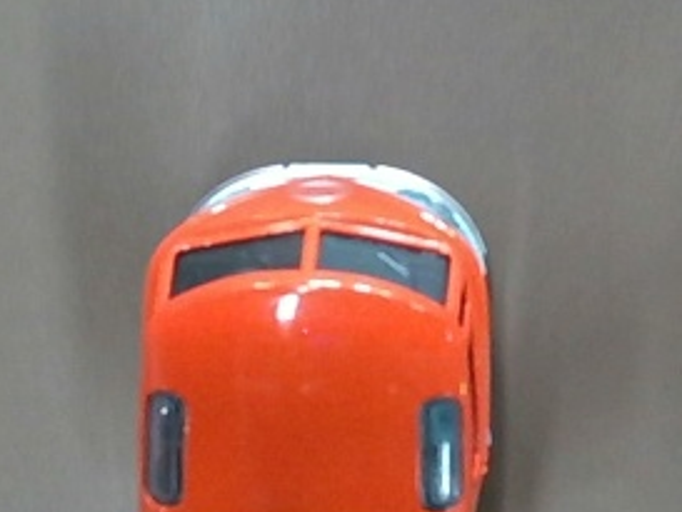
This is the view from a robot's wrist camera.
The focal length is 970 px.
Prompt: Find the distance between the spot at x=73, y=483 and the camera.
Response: About 165 mm.

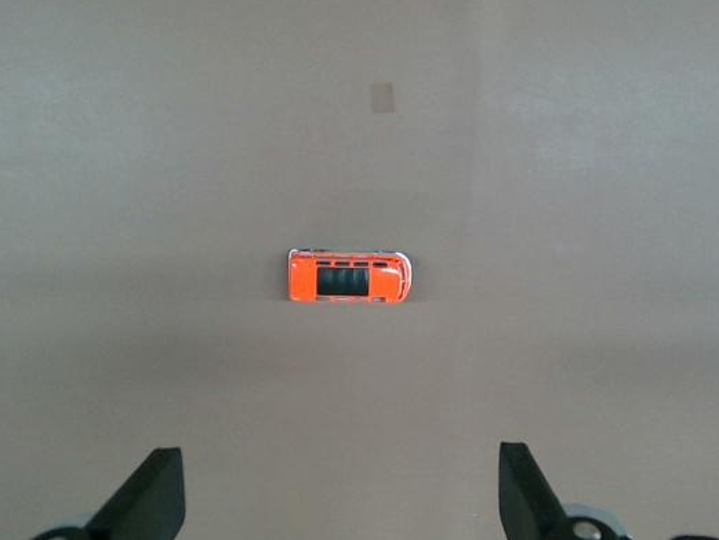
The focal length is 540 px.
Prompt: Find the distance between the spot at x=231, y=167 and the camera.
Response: About 540 mm.

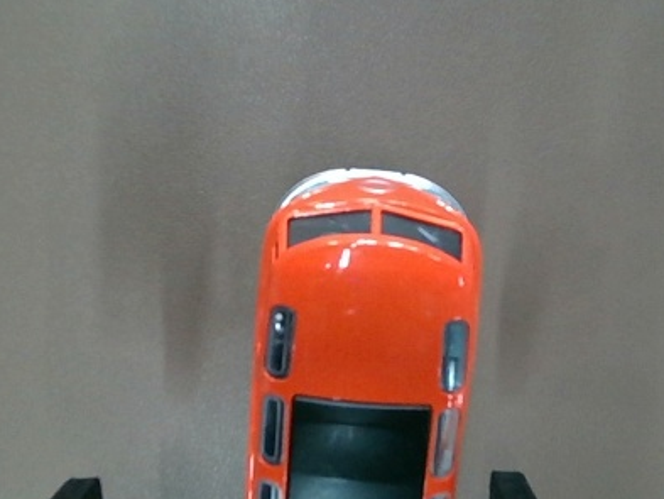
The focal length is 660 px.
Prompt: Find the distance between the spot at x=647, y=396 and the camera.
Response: About 172 mm.

